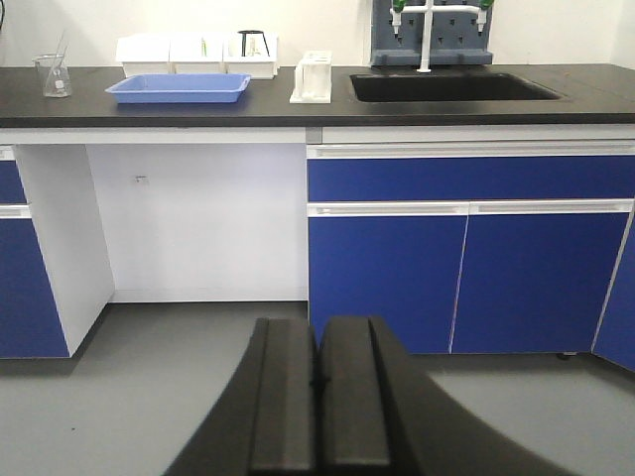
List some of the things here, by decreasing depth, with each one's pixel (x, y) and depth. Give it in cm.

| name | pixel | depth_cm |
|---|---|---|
| black sink | [480, 86] | 154.7 |
| white plastic container | [190, 53] | 154.4 |
| white plastic container | [138, 54] | 148.5 |
| white plastic container | [260, 59] | 145.4 |
| blue plastic tray | [187, 87] | 137.6 |
| blue cabinet | [30, 324] | 133.0 |
| blue cabinet | [530, 283] | 126.7 |
| blue cabinet | [404, 271] | 125.4 |
| glass beaker | [54, 75] | 122.8 |
| white plastic container | [313, 74] | 117.6 |

